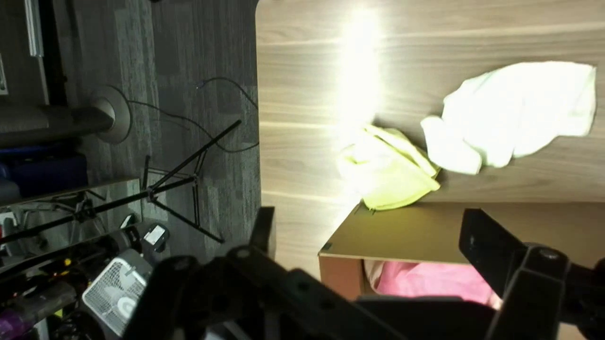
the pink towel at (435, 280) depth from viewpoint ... 65 centimetres.
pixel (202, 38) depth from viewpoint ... 166 centimetres.
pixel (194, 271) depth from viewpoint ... 10 centimetres.
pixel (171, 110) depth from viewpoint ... 182 centimetres.
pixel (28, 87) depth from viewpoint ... 184 centimetres.
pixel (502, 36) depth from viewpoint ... 59 centimetres.
